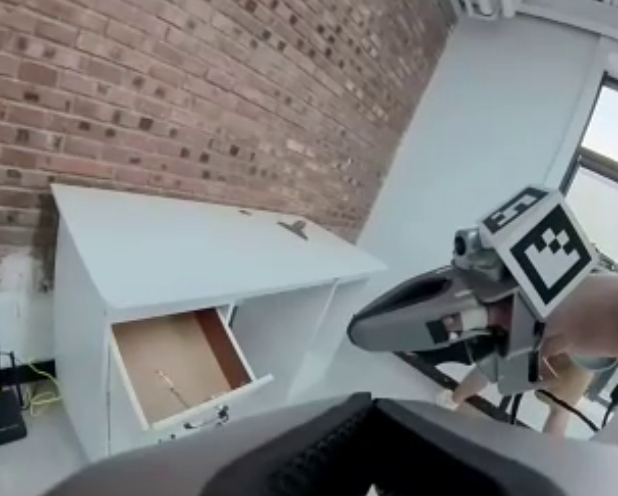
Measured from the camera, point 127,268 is 61.5 cm away.
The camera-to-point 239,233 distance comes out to 111.3 cm.
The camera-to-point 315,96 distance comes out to 142.3 cm.
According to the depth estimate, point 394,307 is 23.7 cm from the camera.
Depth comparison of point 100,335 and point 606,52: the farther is point 606,52.
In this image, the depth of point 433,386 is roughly 197.9 cm.
